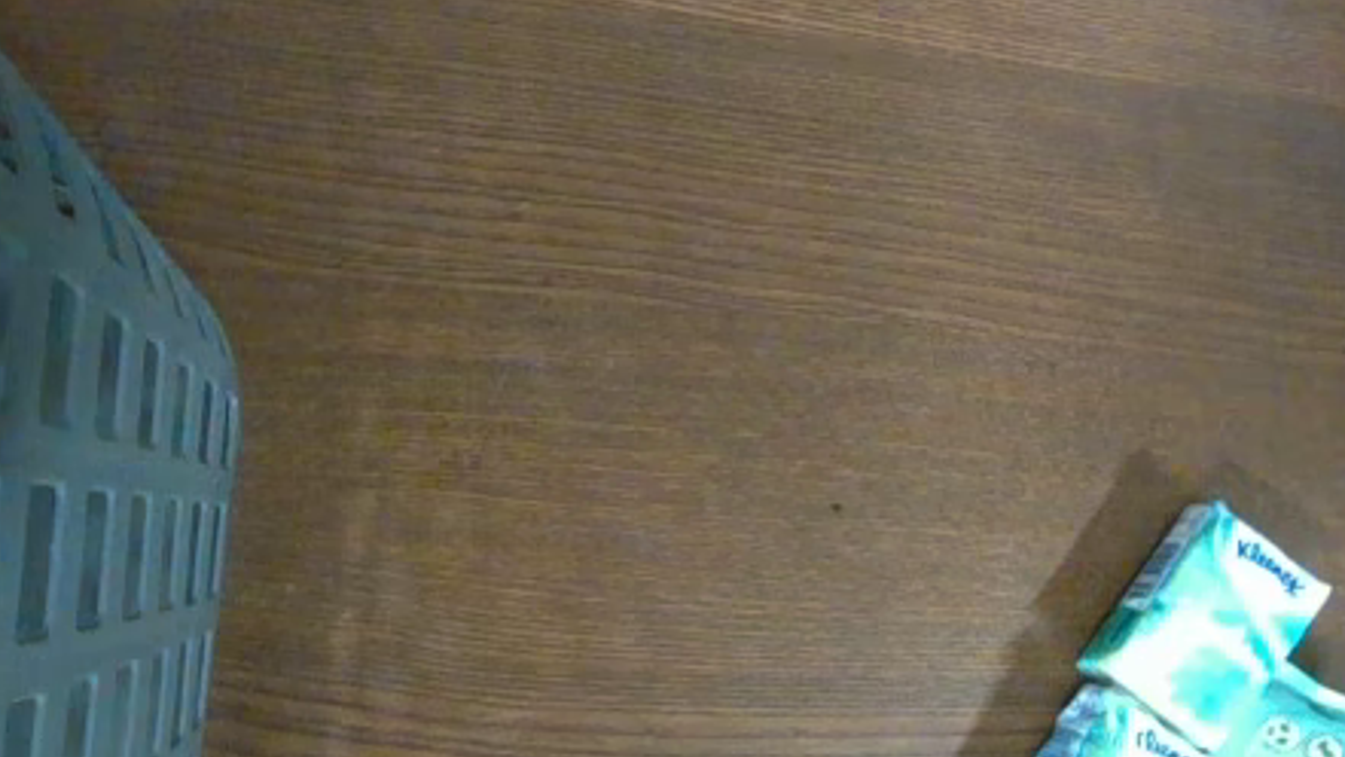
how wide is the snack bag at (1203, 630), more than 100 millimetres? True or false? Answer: False
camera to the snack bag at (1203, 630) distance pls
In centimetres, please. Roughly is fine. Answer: Its depth is about 34 centimetres.
